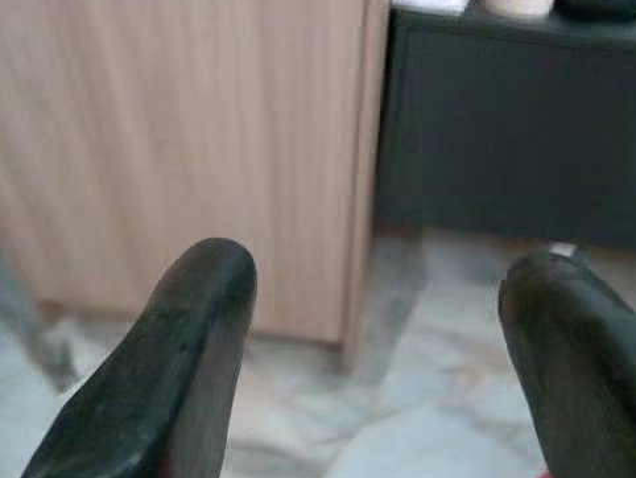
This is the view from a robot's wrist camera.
the spot at pixel x=366, y=400 z distance from camera:
89.6 centimetres
the spot at pixel x=1, y=86 z distance from camera:
65.8 centimetres
the spot at pixel x=616, y=383 depth (from camera):
6.4 centimetres
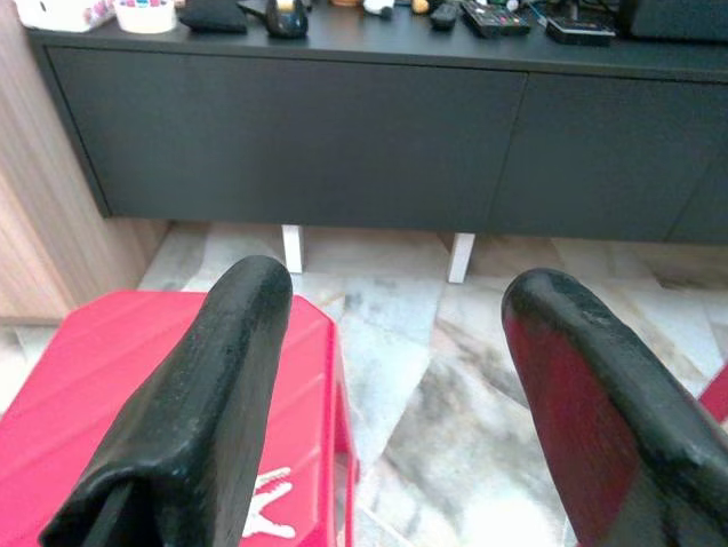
the spot at pixel x=45, y=472 z distance from camera:
33.9 centimetres
the spot at pixel x=566, y=489 z distance from camera:
8.0 centimetres
the spot at pixel x=493, y=526 depth (from camera):
74.1 centimetres
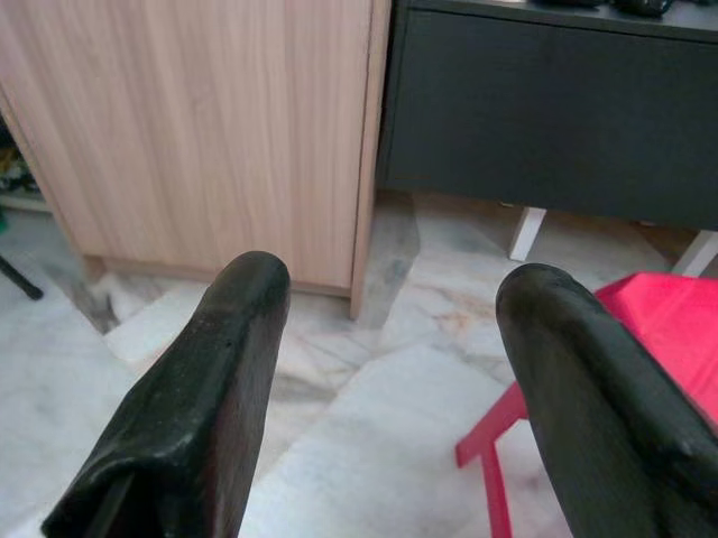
the spot at pixel x=499, y=308 z distance from camera:
10.9 centimetres
the spot at pixel x=81, y=209 z distance from camera:
80.8 centimetres
the spot at pixel x=541, y=286 depth (from camera):
9.2 centimetres
